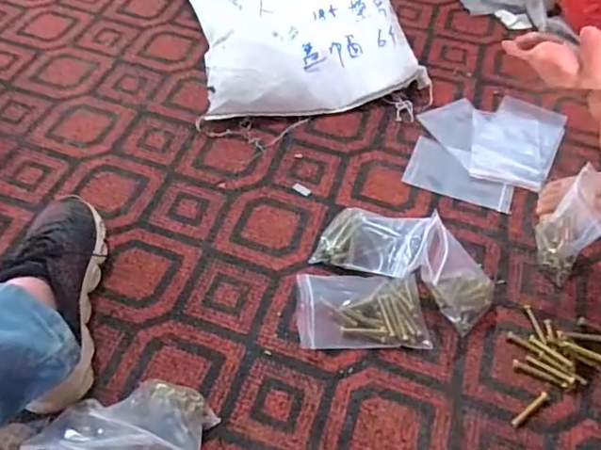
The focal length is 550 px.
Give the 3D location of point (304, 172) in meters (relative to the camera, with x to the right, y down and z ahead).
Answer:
(0.006, -0.075, 0.789)

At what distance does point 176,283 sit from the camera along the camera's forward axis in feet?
2.188

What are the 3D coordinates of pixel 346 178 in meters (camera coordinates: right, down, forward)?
(0.064, -0.066, 0.776)

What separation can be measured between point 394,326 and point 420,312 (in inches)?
1.63

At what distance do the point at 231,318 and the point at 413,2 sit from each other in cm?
76.6

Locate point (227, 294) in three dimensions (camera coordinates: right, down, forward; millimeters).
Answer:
(-87, 83, 659)

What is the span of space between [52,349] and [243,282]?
0.782 feet

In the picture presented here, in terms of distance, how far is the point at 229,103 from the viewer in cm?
82.8

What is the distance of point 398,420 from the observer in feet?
1.884

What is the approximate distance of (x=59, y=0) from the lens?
3.308 ft

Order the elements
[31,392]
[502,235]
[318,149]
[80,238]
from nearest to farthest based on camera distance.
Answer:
[31,392], [80,238], [502,235], [318,149]

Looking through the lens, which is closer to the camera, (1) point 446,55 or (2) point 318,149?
(2) point 318,149

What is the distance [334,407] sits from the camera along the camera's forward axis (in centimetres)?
57.9

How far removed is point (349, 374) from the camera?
602 mm

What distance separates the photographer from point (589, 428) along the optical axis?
57.3 centimetres

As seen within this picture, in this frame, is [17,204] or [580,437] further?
[17,204]

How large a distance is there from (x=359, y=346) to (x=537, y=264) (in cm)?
25.9

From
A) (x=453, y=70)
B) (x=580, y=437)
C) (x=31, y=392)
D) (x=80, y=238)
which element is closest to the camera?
(x=31, y=392)

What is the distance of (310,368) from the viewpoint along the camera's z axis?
23.79 inches

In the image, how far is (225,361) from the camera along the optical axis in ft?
1.993

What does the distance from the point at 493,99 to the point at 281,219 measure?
1.390 ft

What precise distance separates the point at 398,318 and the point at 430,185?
22.9 cm
